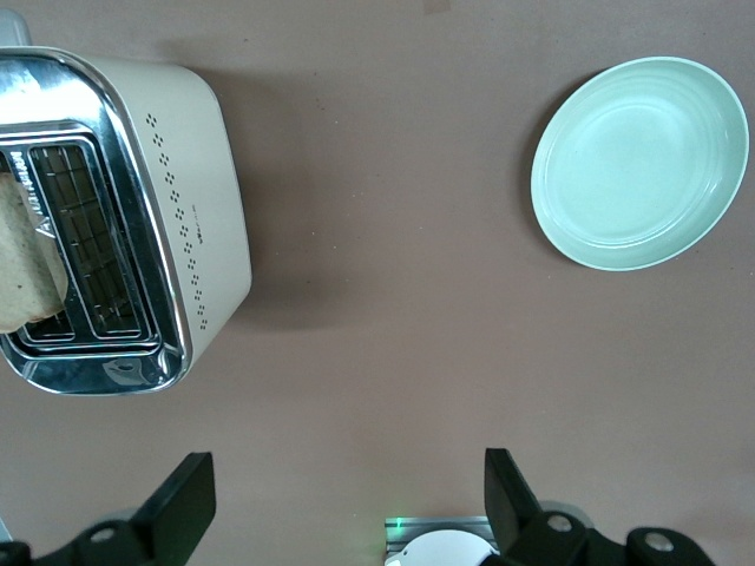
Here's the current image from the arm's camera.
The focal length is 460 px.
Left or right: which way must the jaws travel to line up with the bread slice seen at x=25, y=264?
left
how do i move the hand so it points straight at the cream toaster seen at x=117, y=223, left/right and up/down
left: 17.0 cm; up: 9.3 cm
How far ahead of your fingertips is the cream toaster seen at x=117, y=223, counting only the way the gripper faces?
15.3 cm
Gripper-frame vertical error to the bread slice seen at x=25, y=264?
up: 6.5 cm
